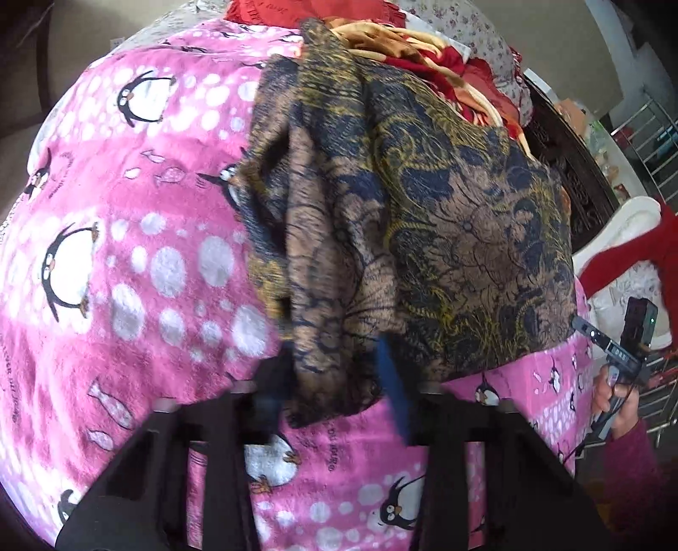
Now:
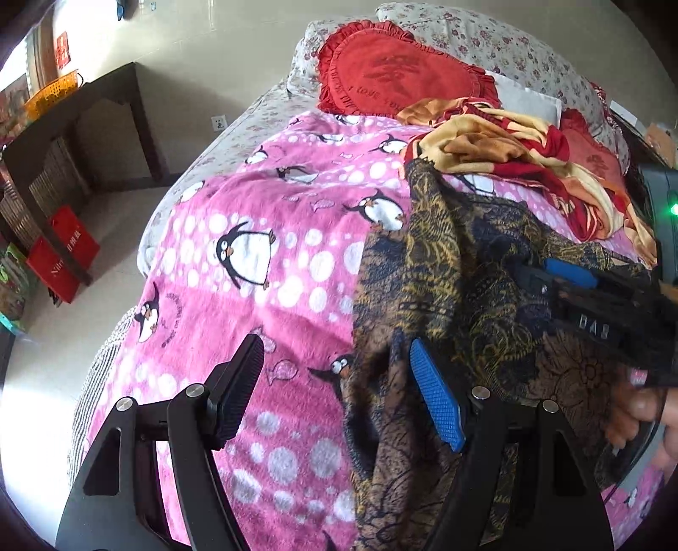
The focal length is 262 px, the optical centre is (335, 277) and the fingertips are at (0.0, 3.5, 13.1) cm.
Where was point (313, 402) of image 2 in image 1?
[201, 200]
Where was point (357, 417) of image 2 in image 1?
[253, 200]
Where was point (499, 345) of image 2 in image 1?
[404, 150]
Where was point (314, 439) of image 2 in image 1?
[202, 236]
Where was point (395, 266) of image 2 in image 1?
[291, 74]
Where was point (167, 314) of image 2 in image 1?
[58, 169]
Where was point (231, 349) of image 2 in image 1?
[119, 170]
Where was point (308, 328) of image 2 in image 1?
[198, 144]
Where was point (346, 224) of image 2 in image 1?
[243, 71]
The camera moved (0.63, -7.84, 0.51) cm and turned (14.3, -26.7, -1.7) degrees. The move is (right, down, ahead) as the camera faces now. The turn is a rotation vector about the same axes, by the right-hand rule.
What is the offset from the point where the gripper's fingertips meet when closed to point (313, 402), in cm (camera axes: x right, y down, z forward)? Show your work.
Match in image 1: (201, 200)
Lens distortion: too large to triangulate
Depth by eye ≈ 13.6 cm
Right of the camera ≈ -1.3 cm
Down from the camera ≈ 7.0 cm
From the fingertips = (right, down, depth) - fingertips = (-1.3, 7.0, 13.6) - (0.0, 3.5, 13.1) = (-1.3, 3.5, 0.5) cm
Between the fingers? no
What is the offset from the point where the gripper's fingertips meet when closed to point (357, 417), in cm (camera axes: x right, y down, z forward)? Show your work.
Match in image 1: (253, 200)
Lens distortion: too large to triangulate
Depth by eye ≈ 12.2 cm
Right of the camera ≈ 1.1 cm
Down from the camera ≈ 7.3 cm
From the fingertips = (right, down, depth) - fingertips = (1.1, 7.3, 12.2) - (0.0, 3.5, 13.1) = (1.1, 3.8, -0.9) cm
Between the fingers? no
